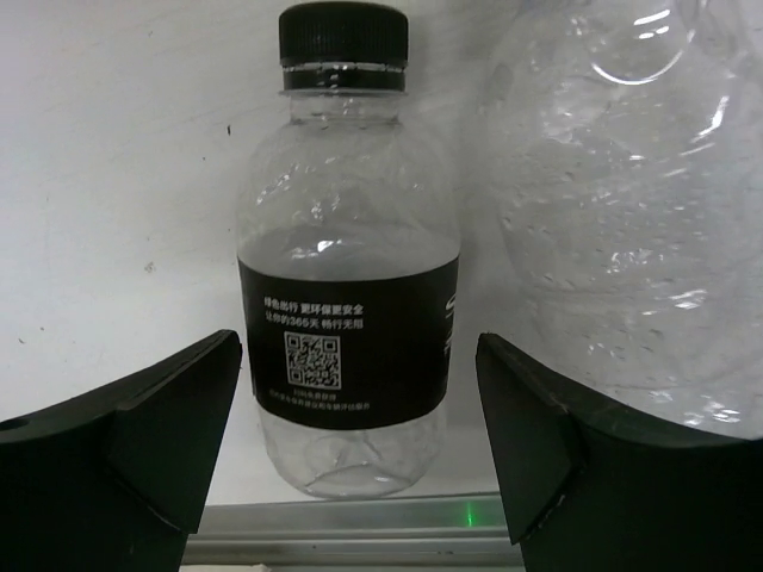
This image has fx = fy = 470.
[request] is the plain bottle at column 620, row 215 more right than the gripper fingers
[reply] yes
[request] What distance along the pointing axis separates the jaws from the plain bottle at column 620, row 215, in meters?
[reply] 0.027
[request] how far is the black-capped bottle at column 346, row 298 away from the gripper tips
I need it in meters.
[reply] 0.043
